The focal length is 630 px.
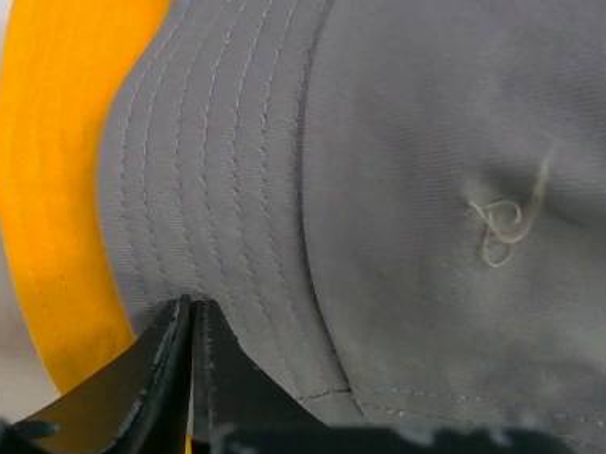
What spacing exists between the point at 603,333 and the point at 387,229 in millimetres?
43

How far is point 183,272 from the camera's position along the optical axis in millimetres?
150

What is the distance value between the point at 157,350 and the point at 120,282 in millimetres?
51

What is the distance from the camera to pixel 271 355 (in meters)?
0.145

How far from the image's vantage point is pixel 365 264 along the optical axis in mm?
136

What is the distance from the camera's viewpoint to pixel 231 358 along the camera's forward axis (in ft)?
0.333

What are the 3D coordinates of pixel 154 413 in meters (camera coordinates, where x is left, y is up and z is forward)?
(0.019, -0.024, 0.080)

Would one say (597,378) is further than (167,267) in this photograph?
No

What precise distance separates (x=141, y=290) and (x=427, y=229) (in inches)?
2.72

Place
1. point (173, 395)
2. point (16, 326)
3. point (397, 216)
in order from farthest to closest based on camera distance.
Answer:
point (16, 326) > point (397, 216) > point (173, 395)

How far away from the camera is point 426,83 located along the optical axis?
0.432 feet

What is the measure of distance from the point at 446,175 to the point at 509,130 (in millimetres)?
14

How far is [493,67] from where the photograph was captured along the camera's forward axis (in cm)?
12.5

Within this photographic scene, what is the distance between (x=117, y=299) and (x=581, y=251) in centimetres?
10.6

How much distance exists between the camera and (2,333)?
0.799ft

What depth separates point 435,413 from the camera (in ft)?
0.436

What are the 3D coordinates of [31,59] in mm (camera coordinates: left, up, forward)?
(75, 46, 165)

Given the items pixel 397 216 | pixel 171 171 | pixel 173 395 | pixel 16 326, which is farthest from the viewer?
pixel 16 326

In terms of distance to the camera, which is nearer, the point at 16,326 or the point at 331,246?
the point at 331,246

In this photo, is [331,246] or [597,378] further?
[331,246]

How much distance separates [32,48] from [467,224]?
0.124m

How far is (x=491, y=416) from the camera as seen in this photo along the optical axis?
12.7 cm

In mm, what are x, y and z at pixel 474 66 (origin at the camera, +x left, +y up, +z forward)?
(-33, 31, 127)
